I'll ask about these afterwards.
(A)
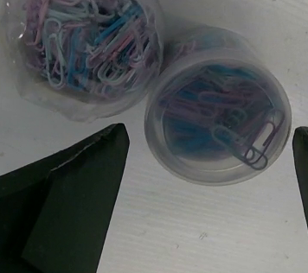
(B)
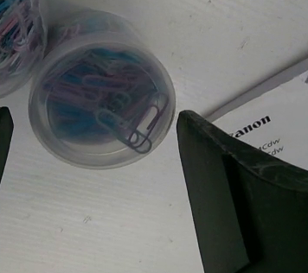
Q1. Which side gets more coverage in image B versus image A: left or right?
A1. Right

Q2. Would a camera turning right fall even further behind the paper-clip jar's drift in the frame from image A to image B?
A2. Yes

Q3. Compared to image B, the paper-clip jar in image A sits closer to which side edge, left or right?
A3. Right

